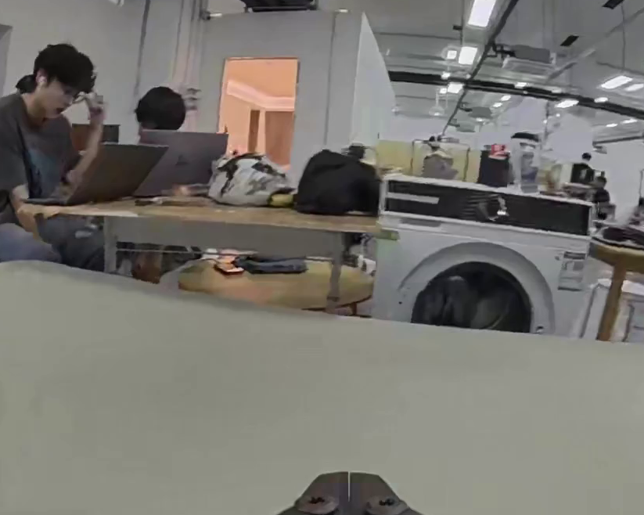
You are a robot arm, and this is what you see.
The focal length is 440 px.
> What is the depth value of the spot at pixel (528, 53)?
6.92m
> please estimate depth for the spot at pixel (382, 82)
7.36m
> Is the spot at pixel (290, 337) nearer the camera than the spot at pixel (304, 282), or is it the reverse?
the spot at pixel (290, 337)
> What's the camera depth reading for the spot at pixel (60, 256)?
1.35m
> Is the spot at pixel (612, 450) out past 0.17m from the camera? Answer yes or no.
yes
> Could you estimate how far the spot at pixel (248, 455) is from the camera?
0.42m
